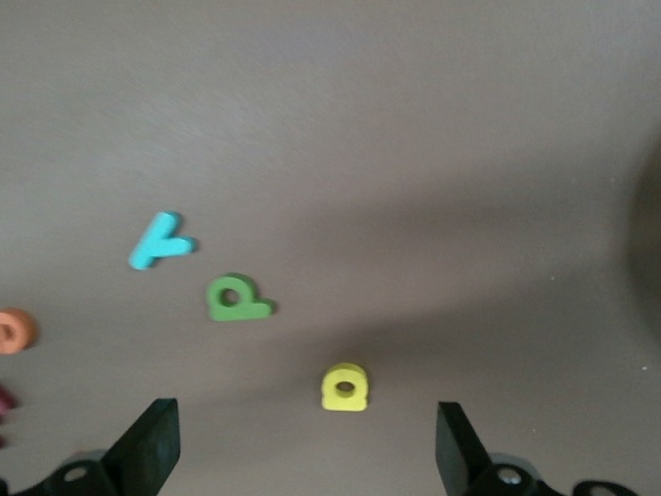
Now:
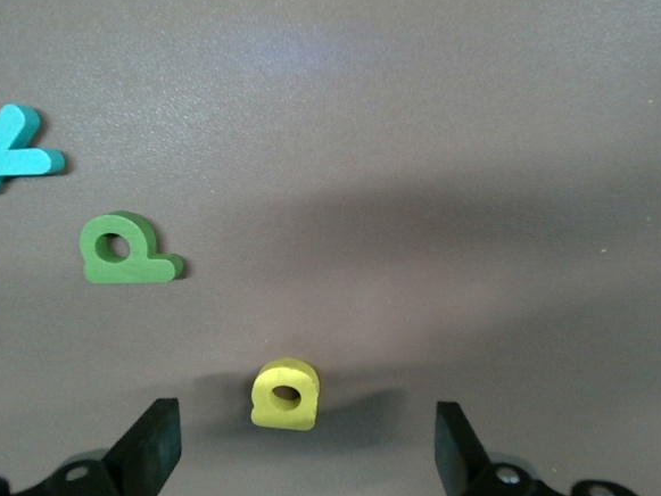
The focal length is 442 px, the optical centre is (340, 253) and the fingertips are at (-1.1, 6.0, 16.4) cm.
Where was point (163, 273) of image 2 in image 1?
[261, 311]
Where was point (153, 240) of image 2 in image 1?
[253, 291]
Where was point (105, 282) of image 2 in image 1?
[224, 320]
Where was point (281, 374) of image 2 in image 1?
[341, 374]
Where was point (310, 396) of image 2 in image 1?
[361, 387]
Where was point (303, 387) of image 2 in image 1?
[357, 381]
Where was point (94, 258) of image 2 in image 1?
[216, 305]
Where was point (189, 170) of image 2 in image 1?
[273, 240]
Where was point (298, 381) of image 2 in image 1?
[353, 378]
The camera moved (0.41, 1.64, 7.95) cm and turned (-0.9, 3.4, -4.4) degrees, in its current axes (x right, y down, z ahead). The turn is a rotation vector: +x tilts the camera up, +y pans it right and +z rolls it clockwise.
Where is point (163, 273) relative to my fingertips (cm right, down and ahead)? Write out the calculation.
Same point in image 1: (261, 311)
Lens distortion: small
Corrected for the turn = (261, 311) rotated by (0.9, -3.4, 4.4) degrees = (230, 297)
Shift in x = 230 - 163 = 67 px
Pixels from centre = 230 - 340 = -110 px
Depth = (focal length * move right - pixels from centre * move ahead) / shift = (442 * 0.41 - (-110) * 7.95) / 67 = (181.22 - (-874.5)) / 67 = 1055.72 / 67 = 15.8 cm
Right of the camera = (x - centre x) * depth / focal length = (163 - 340) * 15.8 / 442 = -6.3 cm
Down from the camera = (y - centre y) * depth / focal length = (273 - 253) * 15.8 / 442 = 0.7 cm
Offset = (right, down, depth) - fingertips = (-6.3, 0.7, 15.8) - (-1.1, 6.0, 16.4) = (-5.2, -5.3, -0.6) cm
If I closed now, would that point be between the fingertips? no
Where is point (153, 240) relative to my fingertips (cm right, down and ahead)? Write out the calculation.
Same point in image 1: (253, 291)
Lens distortion: small
Corrected for the turn = (253, 291) rotated by (0.9, -3.4, 4.4) degrees = (223, 277)
Shift in x = 223 - 153 = 70 px
Pixels from centre = 223 - 340 = -117 px
Depth = (focal length * move right - pixels from centre * move ahead) / shift = (442 * 0.41 - (-117) * 7.95) / 70 = (181.22 - (-930.15)) / 70 = 1111.37 / 70 = 15.9 cm
Right of the camera = (x - centre x) * depth / focal length = (153 - 340) * 15.9 / 442 = -6.7 cm
Down from the camera = (y - centre y) * depth / focal length = (240 - 253) * 15.9 / 442 = -0.5 cm
Offset = (right, down, depth) - fingertips = (-6.7, -0.5, 15.9) - (-1.1, 6.0, 16.4) = (-5.6, -6.5, -0.5) cm
If I closed now, would that point be between the fingertips? no
